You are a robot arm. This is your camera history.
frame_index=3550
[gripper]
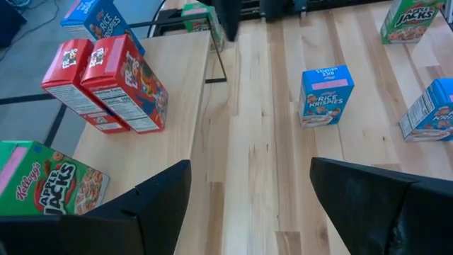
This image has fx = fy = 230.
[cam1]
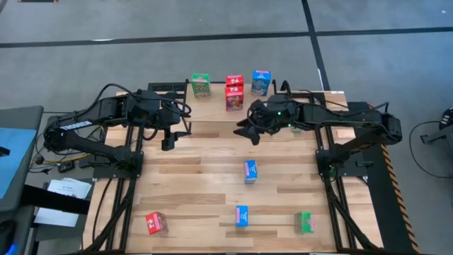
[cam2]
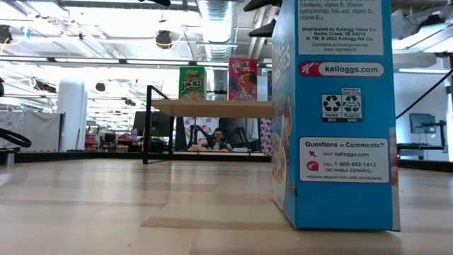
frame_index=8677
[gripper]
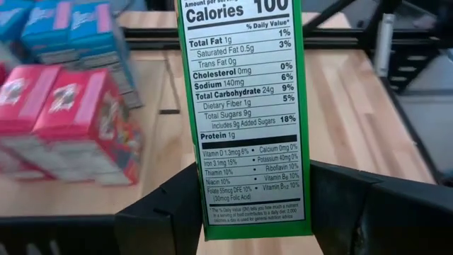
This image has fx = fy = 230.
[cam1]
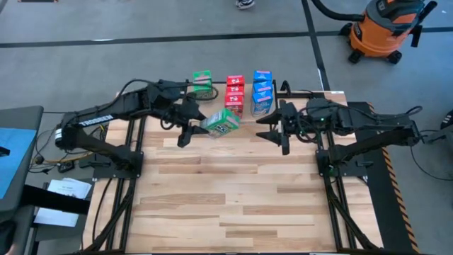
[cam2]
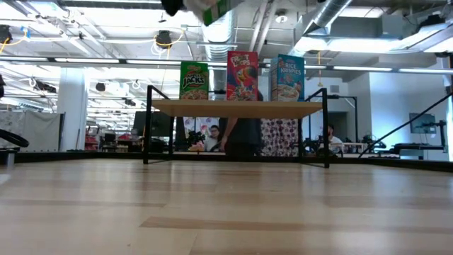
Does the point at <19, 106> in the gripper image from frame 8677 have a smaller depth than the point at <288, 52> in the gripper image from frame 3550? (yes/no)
yes
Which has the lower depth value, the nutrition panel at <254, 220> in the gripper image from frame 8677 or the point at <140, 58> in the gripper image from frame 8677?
the nutrition panel at <254, 220> in the gripper image from frame 8677
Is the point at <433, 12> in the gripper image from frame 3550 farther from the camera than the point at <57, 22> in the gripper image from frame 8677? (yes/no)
yes
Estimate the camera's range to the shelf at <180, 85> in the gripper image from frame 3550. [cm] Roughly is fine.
38 cm
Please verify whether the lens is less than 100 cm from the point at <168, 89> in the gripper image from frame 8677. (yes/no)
yes
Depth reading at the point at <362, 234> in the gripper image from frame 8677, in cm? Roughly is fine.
6 cm
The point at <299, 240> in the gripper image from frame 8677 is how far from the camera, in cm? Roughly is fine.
39 cm
